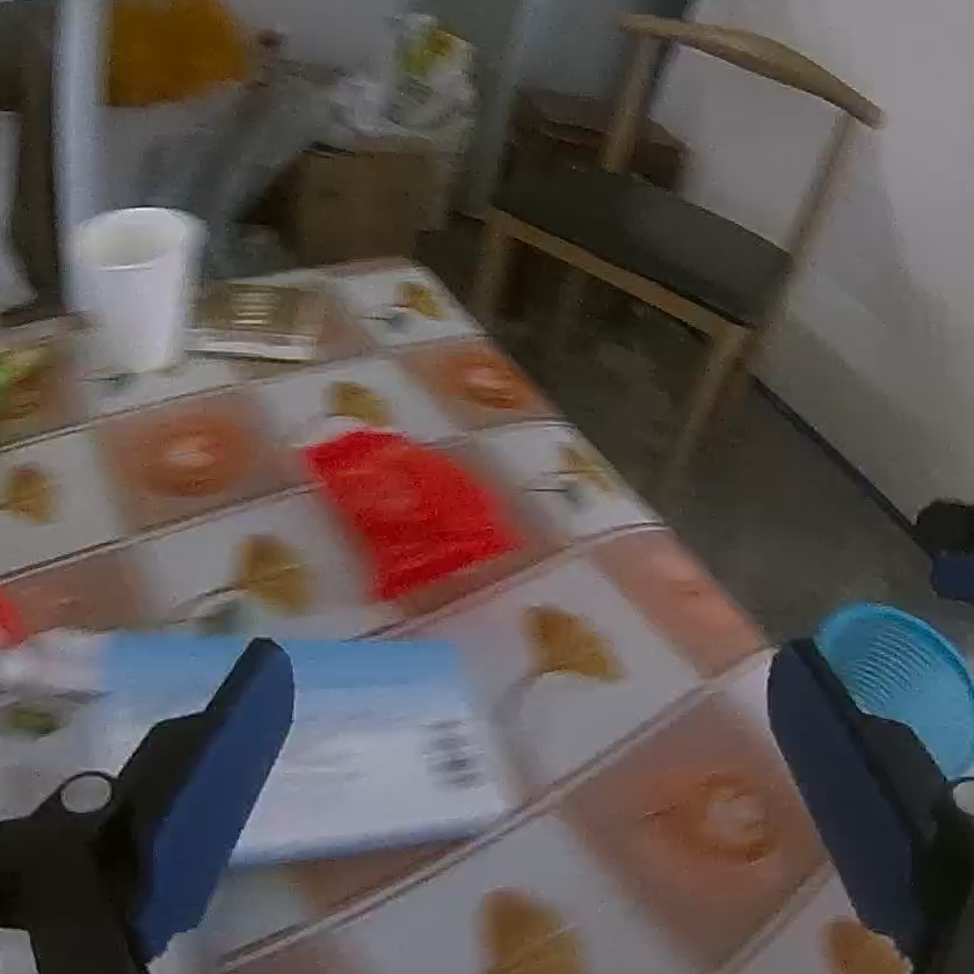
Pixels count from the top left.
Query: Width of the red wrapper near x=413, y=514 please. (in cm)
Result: 6.4
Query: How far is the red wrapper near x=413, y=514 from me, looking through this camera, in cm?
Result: 32.5
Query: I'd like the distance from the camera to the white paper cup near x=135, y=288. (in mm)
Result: 343
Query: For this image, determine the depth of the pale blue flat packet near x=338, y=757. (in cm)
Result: 20.9
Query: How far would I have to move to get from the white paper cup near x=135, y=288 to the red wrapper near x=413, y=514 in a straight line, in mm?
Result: 204
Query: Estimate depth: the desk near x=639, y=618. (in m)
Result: 0.334
